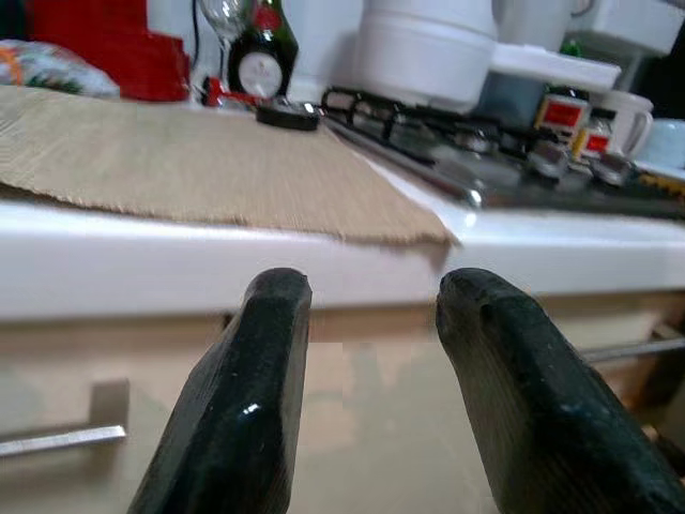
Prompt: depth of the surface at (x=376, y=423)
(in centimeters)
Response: 28.5 cm.

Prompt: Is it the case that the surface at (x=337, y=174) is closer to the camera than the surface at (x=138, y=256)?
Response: No.

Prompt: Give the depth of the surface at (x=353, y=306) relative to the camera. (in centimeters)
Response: 21.8 cm.

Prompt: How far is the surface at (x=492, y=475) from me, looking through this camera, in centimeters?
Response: 7.1 cm.

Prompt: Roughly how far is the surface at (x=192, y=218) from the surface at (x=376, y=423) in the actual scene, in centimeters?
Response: 18.7 cm.

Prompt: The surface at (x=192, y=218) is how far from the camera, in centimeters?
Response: 17.7 cm.

